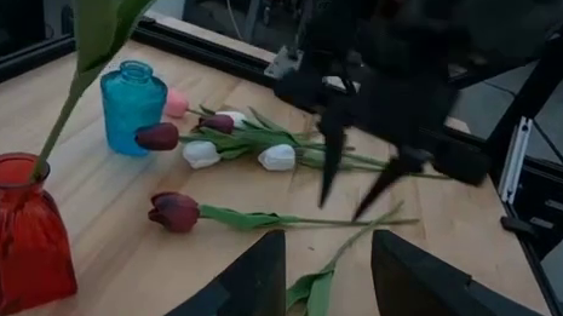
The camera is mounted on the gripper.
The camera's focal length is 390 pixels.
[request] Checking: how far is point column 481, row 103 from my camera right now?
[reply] 3.599 meters
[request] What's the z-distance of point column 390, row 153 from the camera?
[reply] 0.658 meters
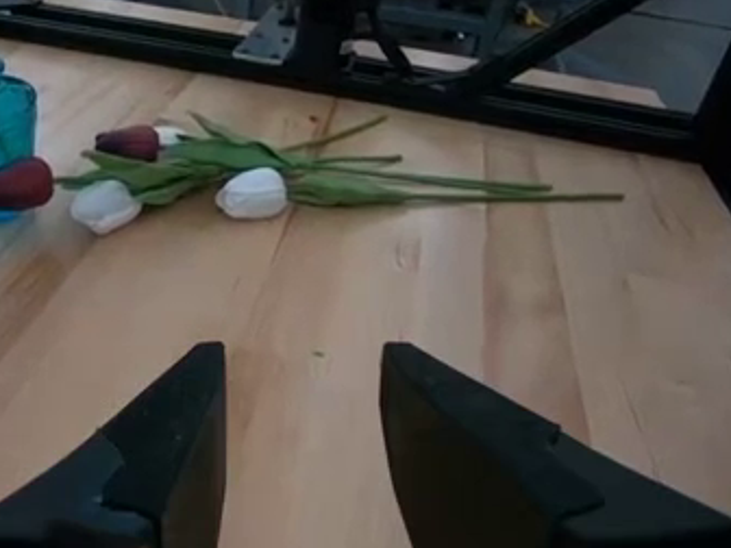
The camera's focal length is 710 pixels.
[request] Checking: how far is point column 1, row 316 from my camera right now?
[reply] 0.368 meters
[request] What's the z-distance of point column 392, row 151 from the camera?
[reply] 0.614 meters
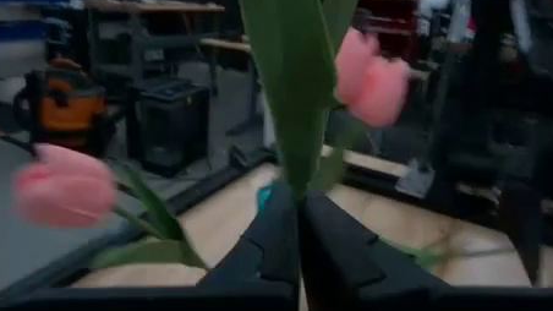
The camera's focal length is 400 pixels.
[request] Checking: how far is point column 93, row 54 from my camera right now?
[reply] 3.578 meters
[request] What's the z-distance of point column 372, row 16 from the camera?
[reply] 3.544 meters
